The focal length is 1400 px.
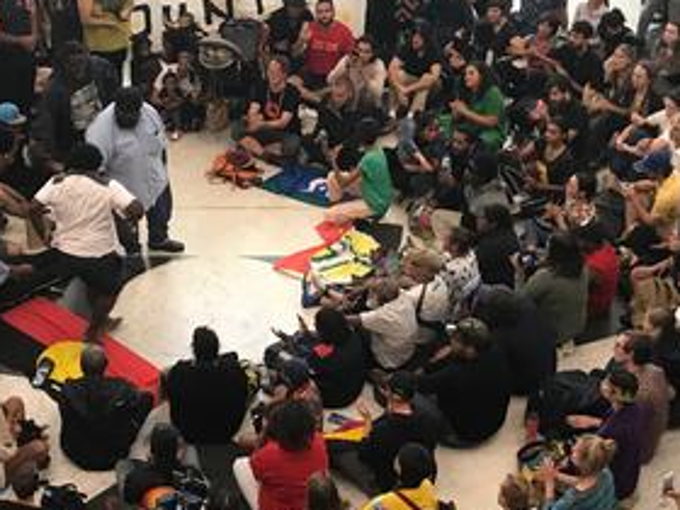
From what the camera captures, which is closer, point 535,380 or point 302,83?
point 535,380

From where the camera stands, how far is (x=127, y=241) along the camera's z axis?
11.4m

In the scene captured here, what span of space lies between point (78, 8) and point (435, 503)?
6.67 metres

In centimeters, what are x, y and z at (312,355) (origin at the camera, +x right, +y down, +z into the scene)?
(-19, 70, 968)

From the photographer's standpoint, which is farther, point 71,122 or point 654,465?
point 71,122

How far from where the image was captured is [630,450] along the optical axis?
879cm

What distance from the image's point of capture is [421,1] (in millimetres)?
13947

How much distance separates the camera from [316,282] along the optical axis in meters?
10.9

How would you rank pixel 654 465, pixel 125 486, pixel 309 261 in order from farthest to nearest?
1. pixel 309 261
2. pixel 654 465
3. pixel 125 486

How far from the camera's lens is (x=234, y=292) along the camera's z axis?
36.8 ft

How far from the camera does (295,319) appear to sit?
10890 millimetres

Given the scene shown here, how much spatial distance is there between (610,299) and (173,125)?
4782mm

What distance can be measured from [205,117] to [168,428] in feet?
19.0

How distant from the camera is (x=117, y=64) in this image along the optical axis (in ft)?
43.1

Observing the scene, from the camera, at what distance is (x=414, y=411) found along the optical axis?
8.97 m

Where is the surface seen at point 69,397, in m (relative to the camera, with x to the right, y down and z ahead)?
(-1.76, 0.92, 8.95)

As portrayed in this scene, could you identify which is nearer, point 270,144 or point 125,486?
point 125,486

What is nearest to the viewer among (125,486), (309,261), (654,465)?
(125,486)

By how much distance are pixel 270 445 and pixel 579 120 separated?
15.7ft

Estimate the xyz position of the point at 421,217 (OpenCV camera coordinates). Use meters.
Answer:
(0.65, -0.30, 11.38)

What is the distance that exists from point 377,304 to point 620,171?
9.68 ft

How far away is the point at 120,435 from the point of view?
9.14 metres

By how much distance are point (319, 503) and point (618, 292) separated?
13.9 ft
